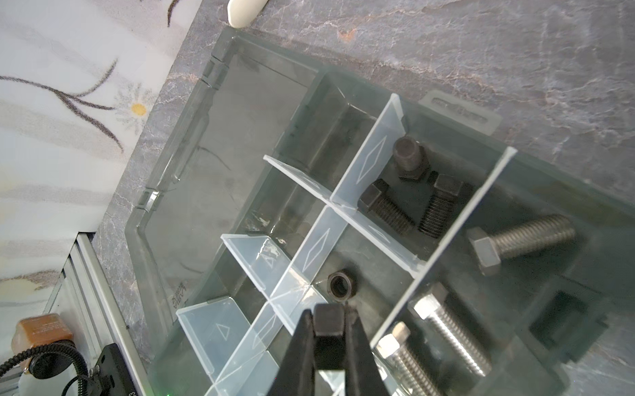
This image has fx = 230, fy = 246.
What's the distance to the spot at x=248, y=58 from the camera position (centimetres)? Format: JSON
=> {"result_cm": 28.2}
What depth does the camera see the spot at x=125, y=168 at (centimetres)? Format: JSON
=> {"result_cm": 40.0}
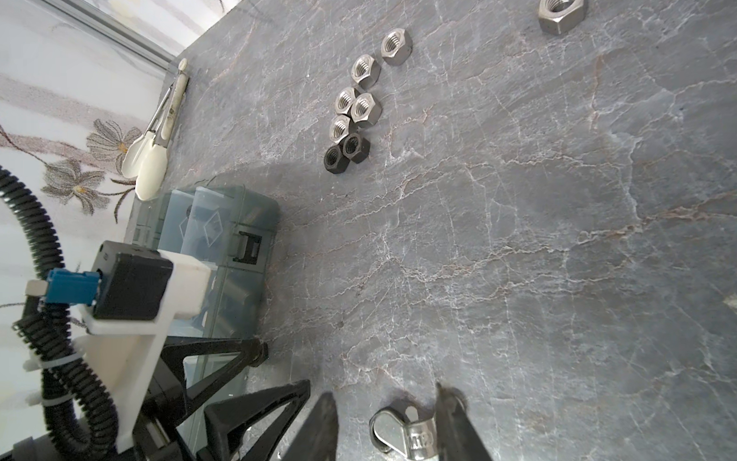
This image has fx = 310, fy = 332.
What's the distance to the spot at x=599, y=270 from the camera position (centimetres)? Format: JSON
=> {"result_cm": 14.7}
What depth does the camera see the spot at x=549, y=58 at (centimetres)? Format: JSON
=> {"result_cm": 18.4}
